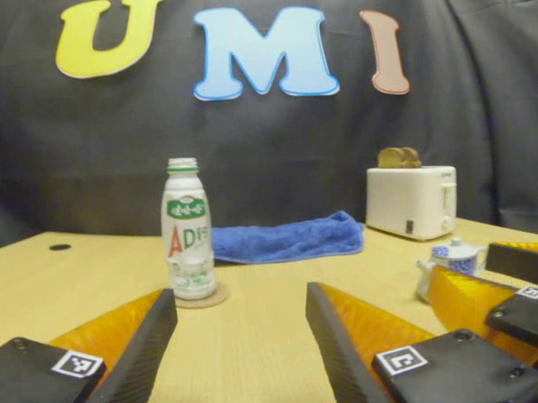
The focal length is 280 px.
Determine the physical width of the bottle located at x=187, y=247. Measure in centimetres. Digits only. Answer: 6.0
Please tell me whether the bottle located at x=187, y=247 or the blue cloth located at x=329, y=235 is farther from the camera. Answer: blue cloth
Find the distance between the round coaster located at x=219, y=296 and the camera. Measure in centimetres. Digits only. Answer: 34.3
